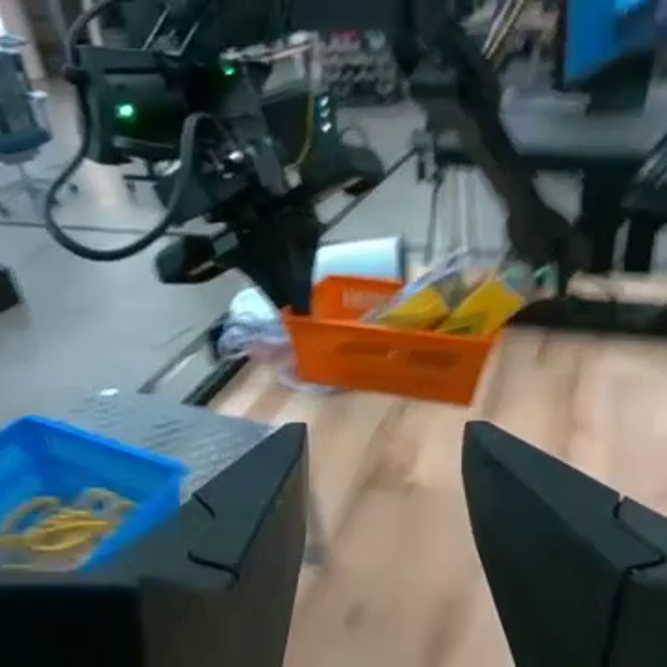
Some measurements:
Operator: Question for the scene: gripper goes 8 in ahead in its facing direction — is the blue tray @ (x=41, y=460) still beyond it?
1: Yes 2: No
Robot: 1
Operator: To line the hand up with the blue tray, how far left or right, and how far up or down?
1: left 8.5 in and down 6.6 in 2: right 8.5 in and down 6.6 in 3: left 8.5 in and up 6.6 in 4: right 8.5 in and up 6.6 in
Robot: 1
